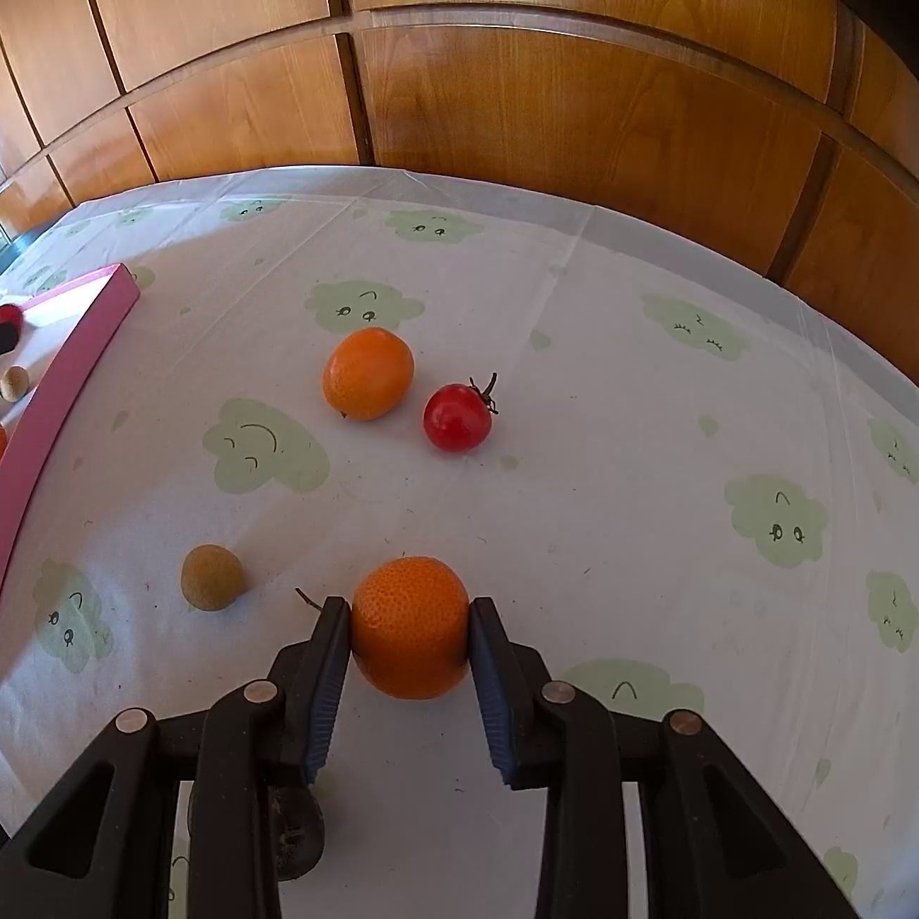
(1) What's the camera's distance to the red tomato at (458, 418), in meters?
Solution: 0.160
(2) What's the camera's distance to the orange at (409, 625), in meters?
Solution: 0.106
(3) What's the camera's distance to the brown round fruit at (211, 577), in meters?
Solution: 0.138
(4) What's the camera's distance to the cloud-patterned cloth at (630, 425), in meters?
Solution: 0.172
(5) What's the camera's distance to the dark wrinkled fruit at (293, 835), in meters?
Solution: 0.093
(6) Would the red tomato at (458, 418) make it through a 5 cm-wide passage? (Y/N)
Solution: Y.
